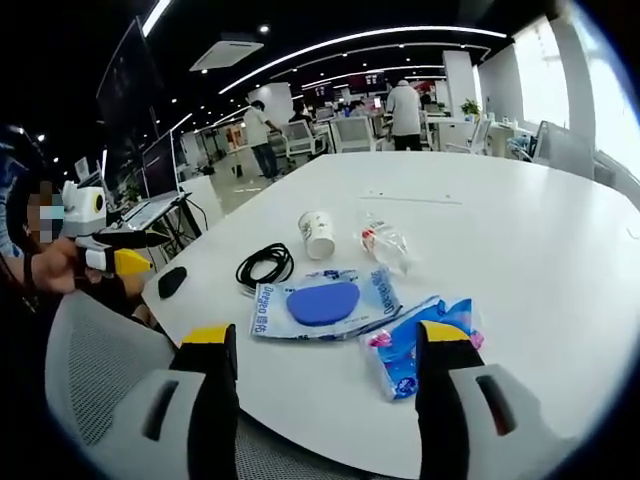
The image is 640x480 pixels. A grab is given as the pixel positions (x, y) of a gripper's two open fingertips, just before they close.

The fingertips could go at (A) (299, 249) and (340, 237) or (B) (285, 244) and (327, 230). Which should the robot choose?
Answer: A

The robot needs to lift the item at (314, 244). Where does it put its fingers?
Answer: [[297, 239], [338, 229]]

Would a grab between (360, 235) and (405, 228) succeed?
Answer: No

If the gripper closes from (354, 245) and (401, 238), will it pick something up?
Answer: Yes

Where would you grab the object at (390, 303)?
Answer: [[366, 254], [410, 246]]

